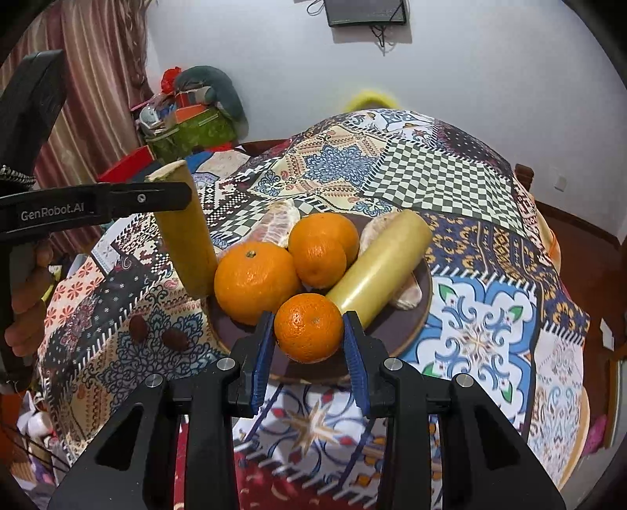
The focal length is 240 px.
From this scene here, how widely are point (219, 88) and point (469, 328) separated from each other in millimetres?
1719

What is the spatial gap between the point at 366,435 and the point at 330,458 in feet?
0.087

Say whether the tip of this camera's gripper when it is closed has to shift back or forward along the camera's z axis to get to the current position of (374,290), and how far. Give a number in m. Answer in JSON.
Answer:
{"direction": "forward", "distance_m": 0.023}

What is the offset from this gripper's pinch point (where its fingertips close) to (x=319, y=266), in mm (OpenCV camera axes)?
(8, -32, 33)

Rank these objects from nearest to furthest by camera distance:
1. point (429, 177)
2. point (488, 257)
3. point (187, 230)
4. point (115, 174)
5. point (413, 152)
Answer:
1. point (187, 230)
2. point (488, 257)
3. point (429, 177)
4. point (413, 152)
5. point (115, 174)

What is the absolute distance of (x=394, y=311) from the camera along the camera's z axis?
0.566 ft

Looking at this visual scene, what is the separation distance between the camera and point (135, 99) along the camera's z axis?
1.229m

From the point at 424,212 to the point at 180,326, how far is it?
0.316 meters

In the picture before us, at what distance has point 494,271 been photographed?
0.180 meters

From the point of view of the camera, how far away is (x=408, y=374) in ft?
0.231

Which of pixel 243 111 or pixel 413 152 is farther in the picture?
pixel 243 111

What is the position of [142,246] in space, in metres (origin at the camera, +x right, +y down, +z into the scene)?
(-0.216, -0.018, 0.267)

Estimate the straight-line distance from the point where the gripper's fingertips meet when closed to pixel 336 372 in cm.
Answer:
3.7

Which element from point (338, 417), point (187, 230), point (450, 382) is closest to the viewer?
point (450, 382)

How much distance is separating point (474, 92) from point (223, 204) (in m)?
1.316

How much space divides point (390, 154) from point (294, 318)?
397 mm

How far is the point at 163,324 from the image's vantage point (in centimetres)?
20.4

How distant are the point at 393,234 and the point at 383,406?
126 mm

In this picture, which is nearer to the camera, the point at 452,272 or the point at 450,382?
the point at 450,382

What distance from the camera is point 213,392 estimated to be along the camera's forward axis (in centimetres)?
6.3

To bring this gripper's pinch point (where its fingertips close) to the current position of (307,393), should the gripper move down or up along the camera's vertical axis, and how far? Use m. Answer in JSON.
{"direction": "down", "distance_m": 0.053}

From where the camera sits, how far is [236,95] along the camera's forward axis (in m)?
1.292

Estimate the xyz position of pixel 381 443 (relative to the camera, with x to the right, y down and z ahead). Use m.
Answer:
(0.046, 0.112, 0.112)

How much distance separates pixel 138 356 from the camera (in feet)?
0.585

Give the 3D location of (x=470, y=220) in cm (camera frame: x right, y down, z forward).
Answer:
(21.2, -5.2, 26.1)

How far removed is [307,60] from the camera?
1022 mm

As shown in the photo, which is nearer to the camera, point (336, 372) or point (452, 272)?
point (336, 372)
